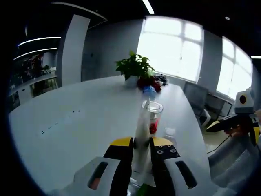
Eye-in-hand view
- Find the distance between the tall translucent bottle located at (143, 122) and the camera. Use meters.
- 0.104 m.
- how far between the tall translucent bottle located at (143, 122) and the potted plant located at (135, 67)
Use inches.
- 29.8 in.
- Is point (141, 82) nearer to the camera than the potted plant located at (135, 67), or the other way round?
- The potted plant located at (135, 67).
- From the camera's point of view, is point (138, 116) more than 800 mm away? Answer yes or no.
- No.
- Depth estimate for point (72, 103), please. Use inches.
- 15.5 in.
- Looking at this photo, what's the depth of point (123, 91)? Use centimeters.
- 71.7 cm.
